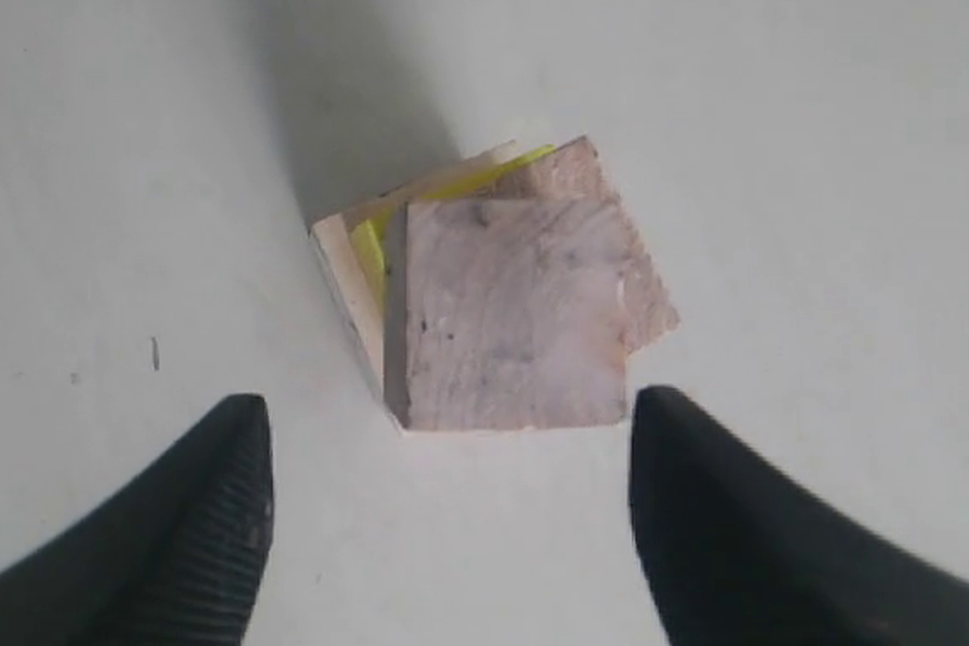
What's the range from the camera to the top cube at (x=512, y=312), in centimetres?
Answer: The camera is 14.4 centimetres from the top cube at (x=512, y=312).
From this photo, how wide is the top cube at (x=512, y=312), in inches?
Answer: Maybe 1.7 inches.
